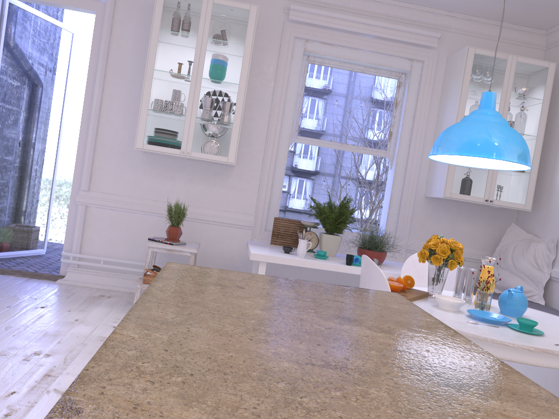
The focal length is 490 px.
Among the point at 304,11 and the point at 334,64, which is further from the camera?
the point at 334,64

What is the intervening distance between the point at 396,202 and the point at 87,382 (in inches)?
170

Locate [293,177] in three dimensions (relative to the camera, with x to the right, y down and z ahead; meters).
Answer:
(0.23, -0.51, 7.84)

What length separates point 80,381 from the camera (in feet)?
1.74

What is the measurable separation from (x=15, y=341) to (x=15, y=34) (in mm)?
3084

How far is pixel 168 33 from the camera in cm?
391

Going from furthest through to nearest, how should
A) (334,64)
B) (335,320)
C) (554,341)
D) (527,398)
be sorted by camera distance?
(334,64)
(554,341)
(335,320)
(527,398)

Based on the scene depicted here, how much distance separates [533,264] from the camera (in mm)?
4190

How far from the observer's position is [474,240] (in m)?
4.69

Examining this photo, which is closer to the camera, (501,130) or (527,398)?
(527,398)

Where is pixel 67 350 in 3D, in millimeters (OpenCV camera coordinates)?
(-1203, 803, 2786)

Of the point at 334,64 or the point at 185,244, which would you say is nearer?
the point at 185,244

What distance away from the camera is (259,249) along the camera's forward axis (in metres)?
3.74

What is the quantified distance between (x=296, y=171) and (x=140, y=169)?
382 cm

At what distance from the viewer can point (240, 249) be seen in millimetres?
4459

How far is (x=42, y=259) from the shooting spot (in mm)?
5108

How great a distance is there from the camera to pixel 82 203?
169 inches

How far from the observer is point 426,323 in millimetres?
1066

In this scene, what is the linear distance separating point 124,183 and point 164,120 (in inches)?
29.9

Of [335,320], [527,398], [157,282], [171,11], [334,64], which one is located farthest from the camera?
[334,64]

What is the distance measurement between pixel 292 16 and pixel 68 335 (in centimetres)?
312

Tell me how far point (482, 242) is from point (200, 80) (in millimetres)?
3009

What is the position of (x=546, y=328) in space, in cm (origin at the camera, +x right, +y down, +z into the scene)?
(125, 56, 231)
